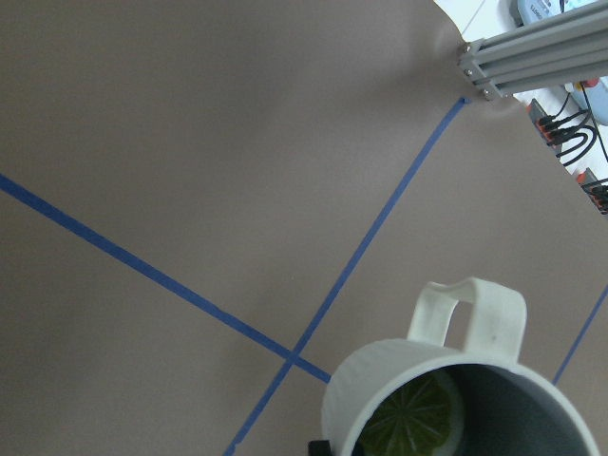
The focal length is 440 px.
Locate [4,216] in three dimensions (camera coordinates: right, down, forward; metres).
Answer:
(-0.234, -0.011, 0.342)

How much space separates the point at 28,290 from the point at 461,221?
17.74 inches

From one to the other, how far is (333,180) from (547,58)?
0.23 meters

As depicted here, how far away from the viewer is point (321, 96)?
1.438 ft

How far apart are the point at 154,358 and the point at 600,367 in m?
0.67

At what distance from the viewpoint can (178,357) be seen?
0.41 meters

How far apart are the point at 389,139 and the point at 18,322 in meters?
0.39

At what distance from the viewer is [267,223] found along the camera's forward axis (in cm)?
43.0

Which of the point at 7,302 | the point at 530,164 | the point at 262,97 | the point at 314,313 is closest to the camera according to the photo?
the point at 7,302

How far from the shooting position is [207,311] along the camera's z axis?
1.366ft

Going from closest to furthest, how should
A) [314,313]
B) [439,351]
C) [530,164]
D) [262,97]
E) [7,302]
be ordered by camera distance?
[439,351], [7,302], [262,97], [314,313], [530,164]

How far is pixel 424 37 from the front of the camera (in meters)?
0.48

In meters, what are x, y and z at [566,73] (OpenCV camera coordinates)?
(0.252, -0.151, 0.423)

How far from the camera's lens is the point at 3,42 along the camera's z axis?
0.33 meters

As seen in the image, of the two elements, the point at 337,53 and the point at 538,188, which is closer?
the point at 337,53

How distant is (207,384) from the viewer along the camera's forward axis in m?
0.42

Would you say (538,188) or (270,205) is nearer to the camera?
(270,205)

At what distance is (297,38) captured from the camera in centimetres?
42.2

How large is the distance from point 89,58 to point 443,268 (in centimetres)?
42.2

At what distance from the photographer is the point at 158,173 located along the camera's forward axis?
1.262ft

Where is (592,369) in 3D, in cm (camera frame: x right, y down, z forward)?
(44.0, 21.2, 67.2)

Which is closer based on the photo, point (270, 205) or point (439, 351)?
point (439, 351)

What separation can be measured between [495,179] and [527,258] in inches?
4.88
